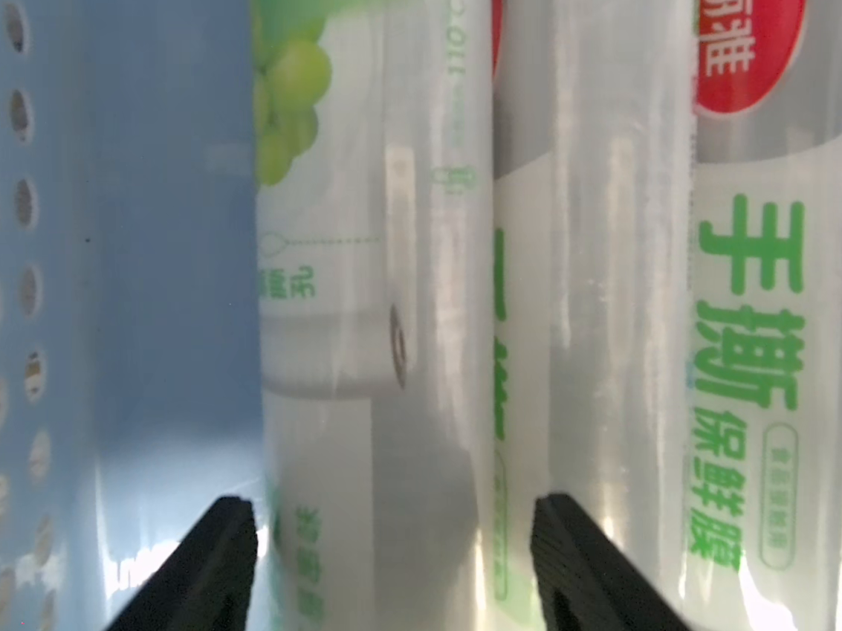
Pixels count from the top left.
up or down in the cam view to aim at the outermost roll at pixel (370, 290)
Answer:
up
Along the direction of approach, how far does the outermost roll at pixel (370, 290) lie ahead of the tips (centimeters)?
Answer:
1.1 cm
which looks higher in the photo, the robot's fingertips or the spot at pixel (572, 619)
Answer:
the robot's fingertips
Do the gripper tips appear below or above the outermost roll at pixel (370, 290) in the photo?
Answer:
below
